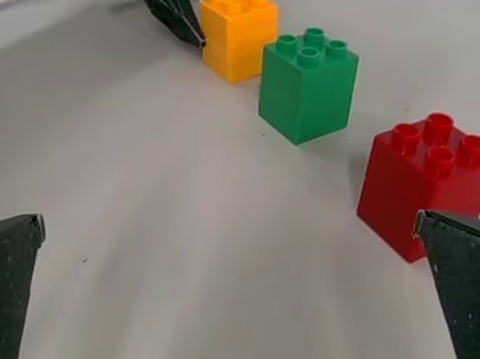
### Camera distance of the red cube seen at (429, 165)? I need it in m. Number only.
0.174

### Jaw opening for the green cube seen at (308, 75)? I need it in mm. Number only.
42

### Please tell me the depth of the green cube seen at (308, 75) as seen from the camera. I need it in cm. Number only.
23.2

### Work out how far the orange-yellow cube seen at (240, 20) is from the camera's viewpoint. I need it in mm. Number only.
277

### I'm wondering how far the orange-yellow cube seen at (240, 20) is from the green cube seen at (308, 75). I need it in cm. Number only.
6.4

